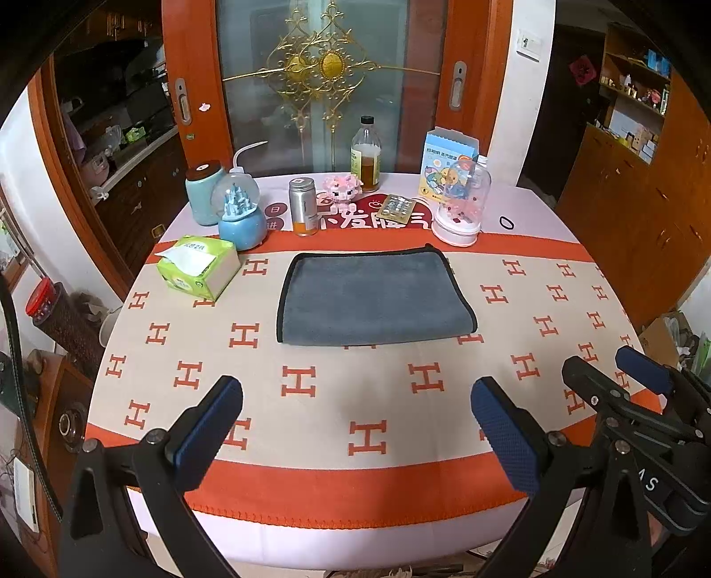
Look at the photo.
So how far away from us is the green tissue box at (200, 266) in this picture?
39.8 centimeters or so.
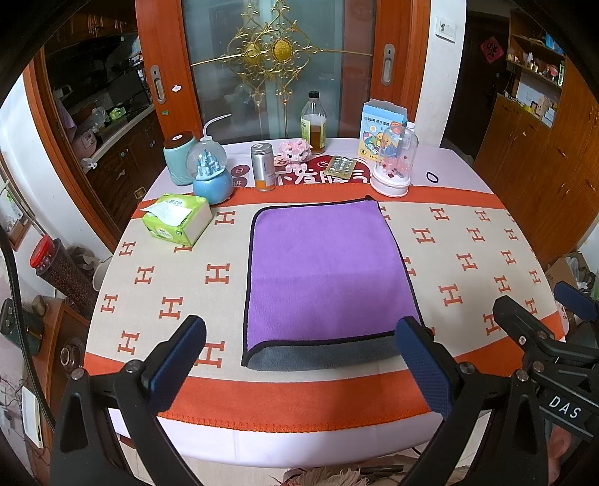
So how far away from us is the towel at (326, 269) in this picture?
40.5 centimeters or so.
